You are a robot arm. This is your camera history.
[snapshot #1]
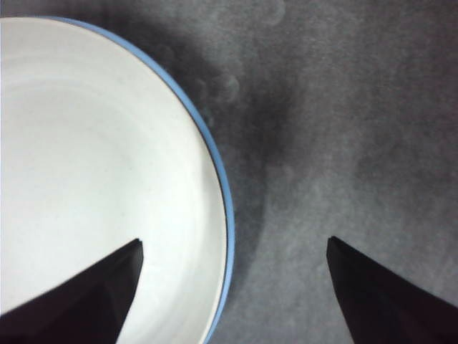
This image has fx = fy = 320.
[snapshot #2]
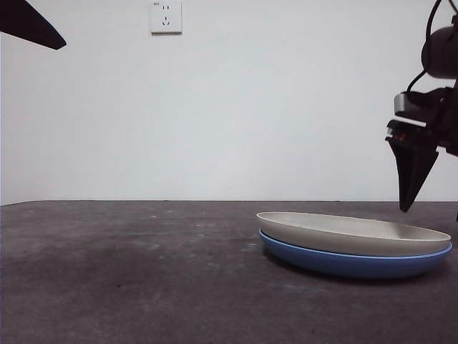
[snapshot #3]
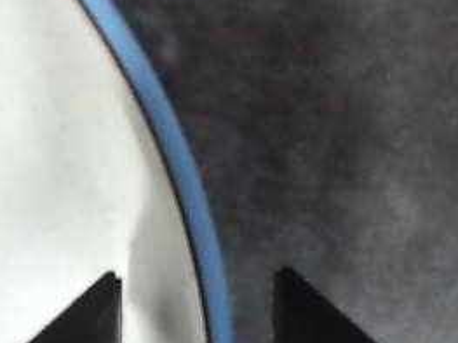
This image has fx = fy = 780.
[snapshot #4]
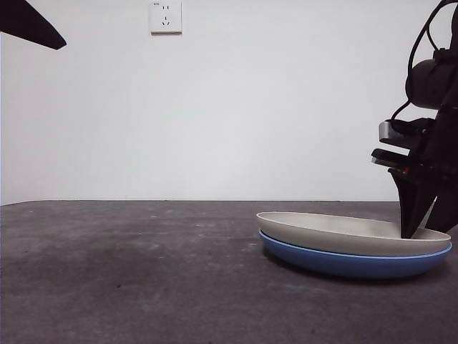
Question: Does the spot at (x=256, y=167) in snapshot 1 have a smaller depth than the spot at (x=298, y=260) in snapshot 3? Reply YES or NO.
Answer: NO

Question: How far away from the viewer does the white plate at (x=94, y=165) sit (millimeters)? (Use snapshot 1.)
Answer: 173 millimetres

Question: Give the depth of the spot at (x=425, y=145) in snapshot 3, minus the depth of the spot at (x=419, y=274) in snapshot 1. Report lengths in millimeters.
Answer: -26 millimetres

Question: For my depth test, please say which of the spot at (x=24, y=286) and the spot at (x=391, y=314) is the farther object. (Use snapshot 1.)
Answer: the spot at (x=24, y=286)

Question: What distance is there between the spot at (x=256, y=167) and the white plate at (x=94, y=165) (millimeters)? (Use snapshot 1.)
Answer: 87 millimetres

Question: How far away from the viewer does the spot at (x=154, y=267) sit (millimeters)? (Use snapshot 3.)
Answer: 122 millimetres

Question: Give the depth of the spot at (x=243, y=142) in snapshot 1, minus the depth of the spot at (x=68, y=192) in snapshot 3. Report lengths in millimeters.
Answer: 37 millimetres

